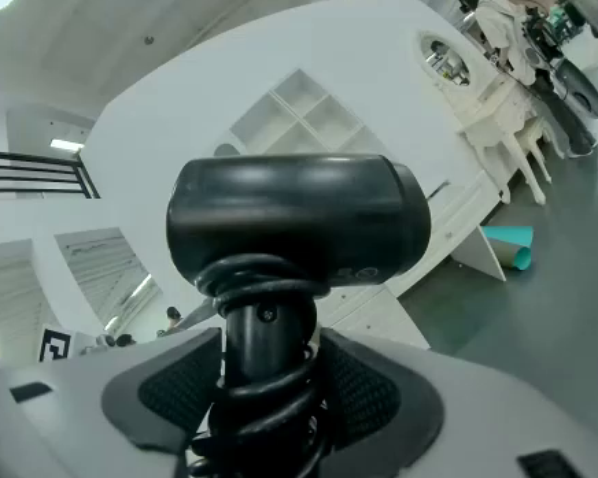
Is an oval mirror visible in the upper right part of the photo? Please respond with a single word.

Yes

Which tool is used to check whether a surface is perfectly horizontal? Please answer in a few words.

A spirit level

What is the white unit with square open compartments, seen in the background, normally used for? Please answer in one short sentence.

It is normally used for storing or displaying items.

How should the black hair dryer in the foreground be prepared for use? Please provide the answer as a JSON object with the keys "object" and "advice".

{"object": "black hair dryer", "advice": "Hold it by the handle and gently unwind the cord before plugging it in."}

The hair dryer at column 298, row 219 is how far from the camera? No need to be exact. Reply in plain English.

The depth is 0.1 m.

